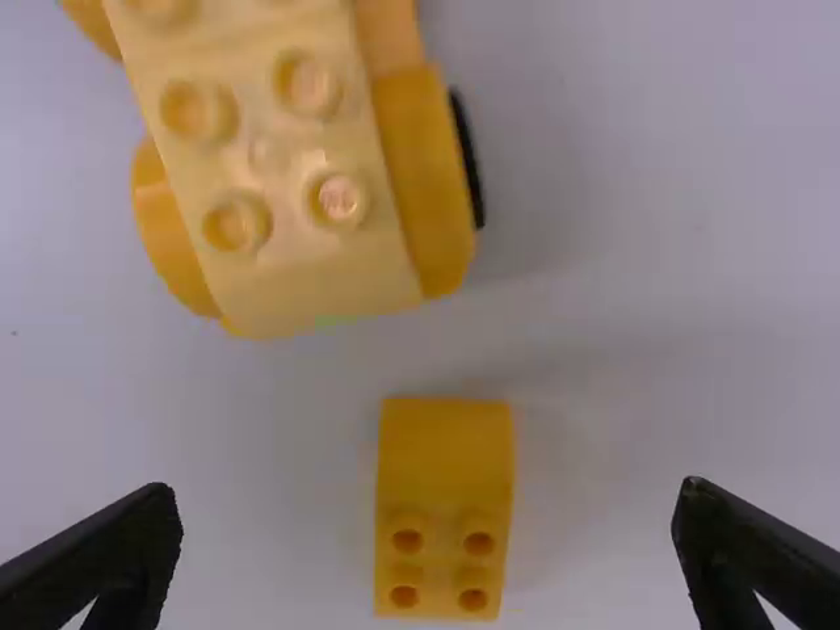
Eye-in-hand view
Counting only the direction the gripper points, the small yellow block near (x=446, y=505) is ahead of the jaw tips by 12 millimeters.
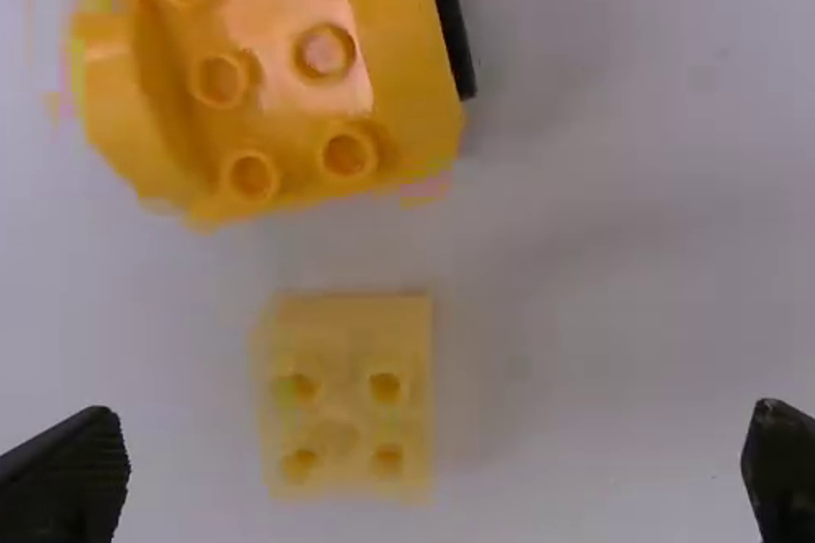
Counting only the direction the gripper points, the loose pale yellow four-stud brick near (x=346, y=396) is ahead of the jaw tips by 23 millimeters.
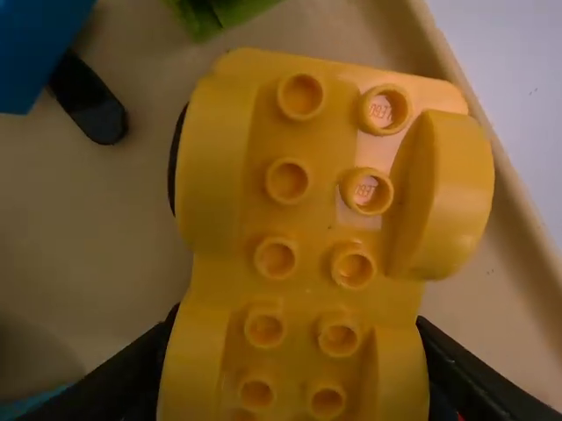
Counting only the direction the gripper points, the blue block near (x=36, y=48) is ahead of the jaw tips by 7 millimeters.
